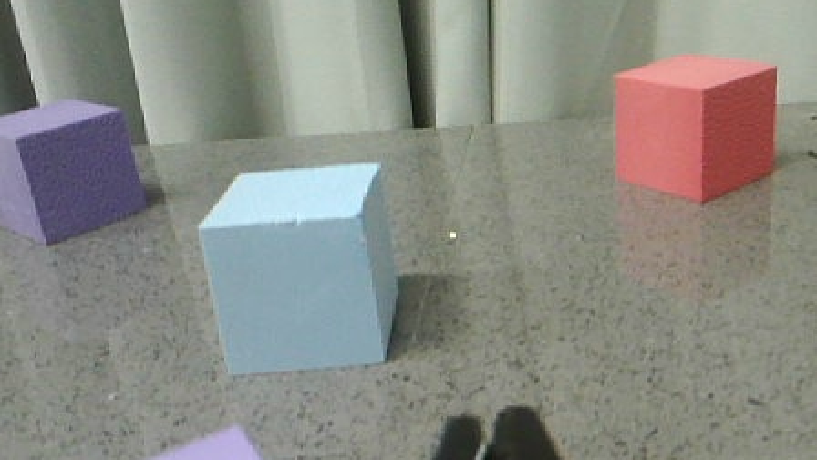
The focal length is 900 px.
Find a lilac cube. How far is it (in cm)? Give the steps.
Pixel: (61, 172)
Edge pixels: (42, 106), (76, 231)
Size in the image = √((76 − 42)² + (231 − 106)²) = 130 px
Real size ≈ 7.6 cm
Distance = focal length × real size / size in the image = 900 × 7.6 / 130 = 52.6 cm
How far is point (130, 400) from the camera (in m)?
0.33
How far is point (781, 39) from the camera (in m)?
0.62
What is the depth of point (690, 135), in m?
0.46
